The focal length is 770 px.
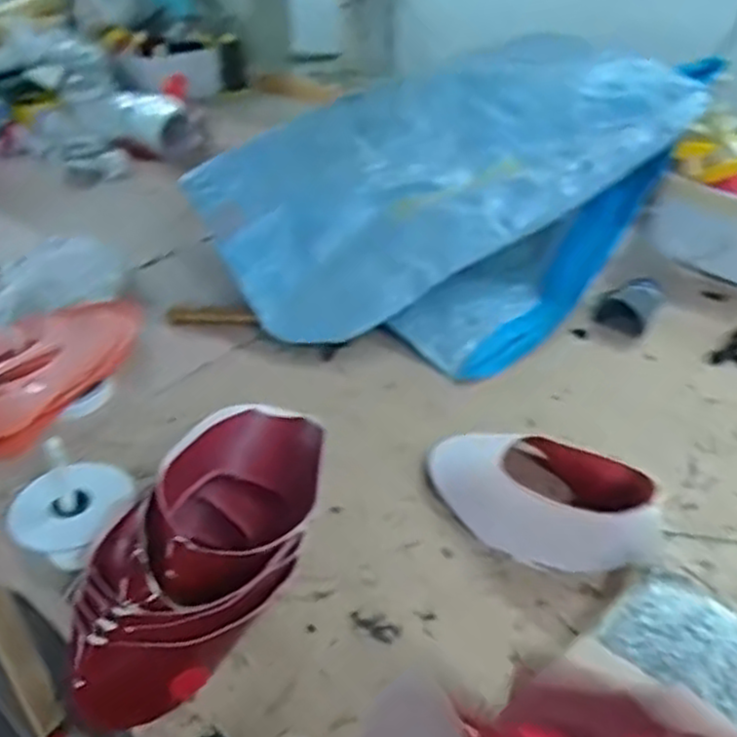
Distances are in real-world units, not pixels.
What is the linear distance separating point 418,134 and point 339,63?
2.002 ft

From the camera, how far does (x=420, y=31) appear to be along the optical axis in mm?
1496

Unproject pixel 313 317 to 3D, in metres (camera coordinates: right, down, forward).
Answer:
(-0.061, -0.056, 0.846)

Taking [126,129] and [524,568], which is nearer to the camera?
[524,568]

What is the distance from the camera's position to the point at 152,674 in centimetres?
47.6

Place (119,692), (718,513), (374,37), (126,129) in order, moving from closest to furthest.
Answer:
(119,692), (718,513), (126,129), (374,37)

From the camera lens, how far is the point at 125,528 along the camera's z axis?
0.534 metres

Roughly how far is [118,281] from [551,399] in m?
0.520

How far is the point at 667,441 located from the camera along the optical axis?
2.246 feet

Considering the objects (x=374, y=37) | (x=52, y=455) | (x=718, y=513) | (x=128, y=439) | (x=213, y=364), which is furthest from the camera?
(x=374, y=37)

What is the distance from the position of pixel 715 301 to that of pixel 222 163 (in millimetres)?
574

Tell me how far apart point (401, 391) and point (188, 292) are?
42.7 centimetres

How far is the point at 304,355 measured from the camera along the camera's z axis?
2.682 feet

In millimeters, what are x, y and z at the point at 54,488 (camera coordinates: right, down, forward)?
(-240, 92, 584)

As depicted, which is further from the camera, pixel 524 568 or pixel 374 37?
pixel 374 37

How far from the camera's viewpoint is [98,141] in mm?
1273

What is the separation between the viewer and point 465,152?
0.904 meters

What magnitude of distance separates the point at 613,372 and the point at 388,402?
0.745 feet

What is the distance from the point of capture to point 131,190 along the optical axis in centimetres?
125.3

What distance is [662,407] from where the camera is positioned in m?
0.724

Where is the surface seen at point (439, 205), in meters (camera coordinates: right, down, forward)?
(0.077, -0.179, 0.850)

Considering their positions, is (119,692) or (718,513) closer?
(119,692)

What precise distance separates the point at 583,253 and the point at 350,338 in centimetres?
28.2
